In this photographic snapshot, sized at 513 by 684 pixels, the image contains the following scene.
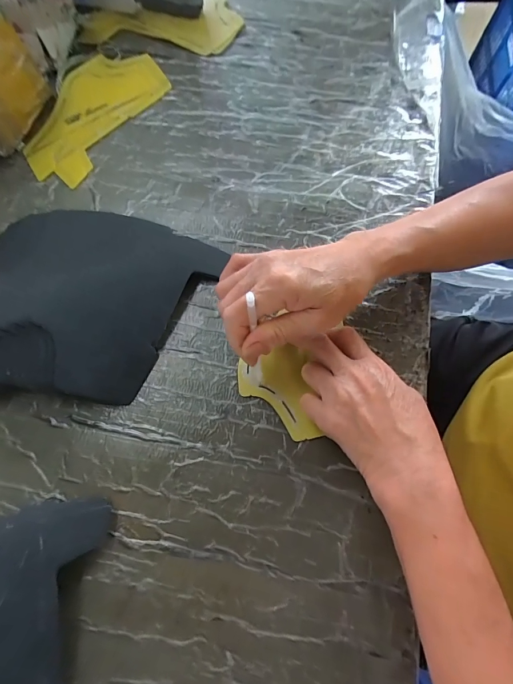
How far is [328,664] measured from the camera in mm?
244

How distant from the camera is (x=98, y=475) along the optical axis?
0.292 meters

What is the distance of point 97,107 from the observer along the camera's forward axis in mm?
409

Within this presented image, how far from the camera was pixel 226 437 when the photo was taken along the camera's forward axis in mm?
299

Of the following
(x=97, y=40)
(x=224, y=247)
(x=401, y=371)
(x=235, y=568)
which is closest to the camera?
(x=235, y=568)

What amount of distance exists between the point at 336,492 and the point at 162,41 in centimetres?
55.6

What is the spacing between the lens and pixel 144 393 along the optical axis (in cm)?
31.4

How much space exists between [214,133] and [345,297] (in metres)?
0.285

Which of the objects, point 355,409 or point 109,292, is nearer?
point 355,409

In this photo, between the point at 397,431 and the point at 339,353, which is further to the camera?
the point at 339,353

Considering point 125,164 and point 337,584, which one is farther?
point 125,164

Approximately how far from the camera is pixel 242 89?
41.5 cm

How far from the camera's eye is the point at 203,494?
0.933ft

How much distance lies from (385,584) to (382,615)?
0.77 inches

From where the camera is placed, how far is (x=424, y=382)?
301mm

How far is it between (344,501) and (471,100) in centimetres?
70.2

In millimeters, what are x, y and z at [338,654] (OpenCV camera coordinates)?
(58, 221, 246)

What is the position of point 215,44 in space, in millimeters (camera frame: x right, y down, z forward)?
(-51, -368, 431)

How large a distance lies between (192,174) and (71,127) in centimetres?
16.0

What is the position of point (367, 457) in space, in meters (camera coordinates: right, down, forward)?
(0.077, 0.080, 0.241)

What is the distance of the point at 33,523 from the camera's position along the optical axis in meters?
0.260

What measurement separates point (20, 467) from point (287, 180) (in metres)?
0.375

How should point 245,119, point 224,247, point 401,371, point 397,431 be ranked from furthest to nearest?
point 245,119, point 224,247, point 401,371, point 397,431
